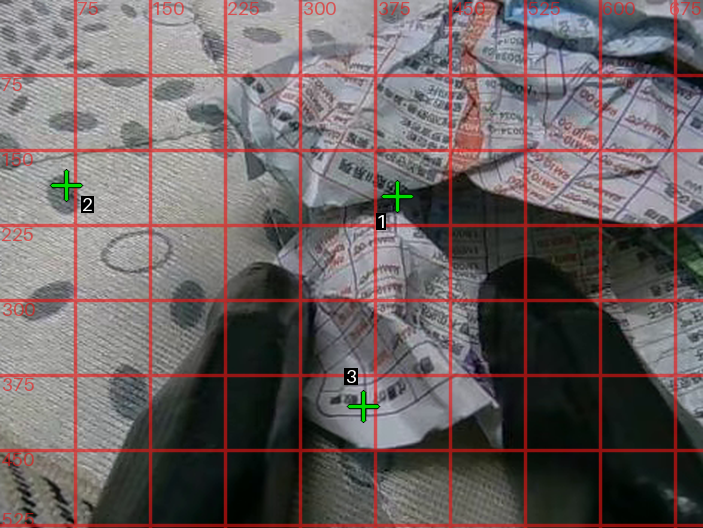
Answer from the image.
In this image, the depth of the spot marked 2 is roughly 105 millimetres.
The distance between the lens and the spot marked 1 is 104 millimetres.
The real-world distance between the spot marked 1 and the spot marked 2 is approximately 57 millimetres.
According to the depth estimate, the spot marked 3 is 90 millimetres from the camera.
